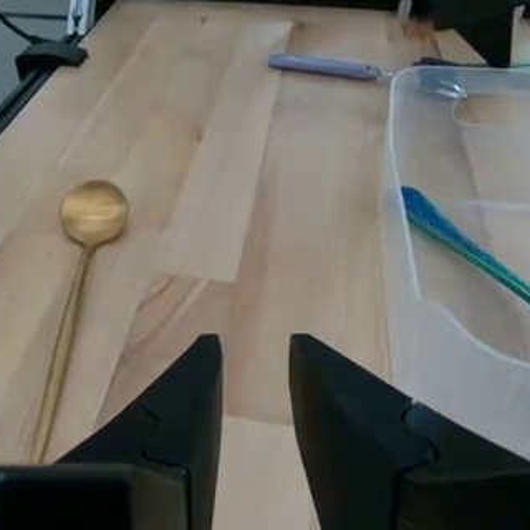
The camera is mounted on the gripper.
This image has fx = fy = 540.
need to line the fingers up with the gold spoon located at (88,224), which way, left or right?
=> left
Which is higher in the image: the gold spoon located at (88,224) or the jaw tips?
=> the gold spoon located at (88,224)
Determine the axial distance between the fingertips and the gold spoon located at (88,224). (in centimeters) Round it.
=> 20 cm
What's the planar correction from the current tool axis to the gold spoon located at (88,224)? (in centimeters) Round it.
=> left 8 cm, down 3 cm
